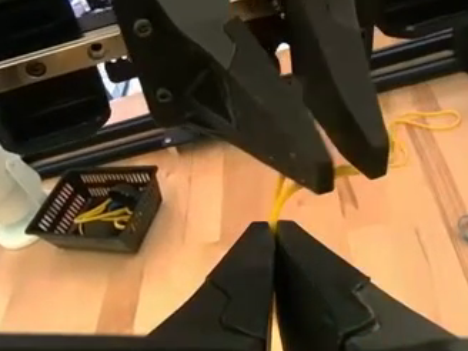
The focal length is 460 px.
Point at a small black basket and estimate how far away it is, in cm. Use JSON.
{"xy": [84, 184], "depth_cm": 65.2}
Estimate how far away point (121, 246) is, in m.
0.543
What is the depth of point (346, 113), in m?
0.111
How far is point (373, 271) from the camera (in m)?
0.442
